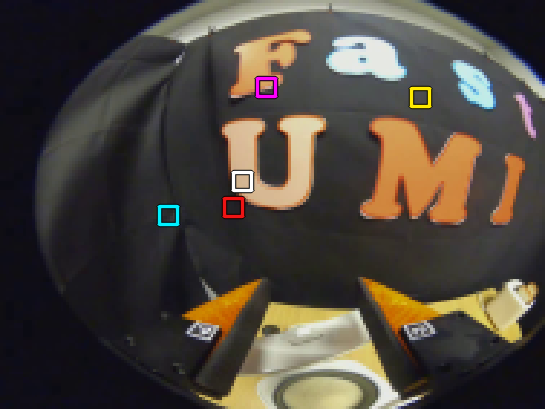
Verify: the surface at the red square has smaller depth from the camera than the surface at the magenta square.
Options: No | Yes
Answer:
No
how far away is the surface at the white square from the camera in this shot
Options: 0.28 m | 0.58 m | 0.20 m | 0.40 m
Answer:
0.58 m
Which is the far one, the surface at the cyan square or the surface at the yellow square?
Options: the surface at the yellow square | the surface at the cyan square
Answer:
the surface at the cyan square
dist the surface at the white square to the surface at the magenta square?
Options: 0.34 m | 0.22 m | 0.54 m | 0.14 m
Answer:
0.34 m
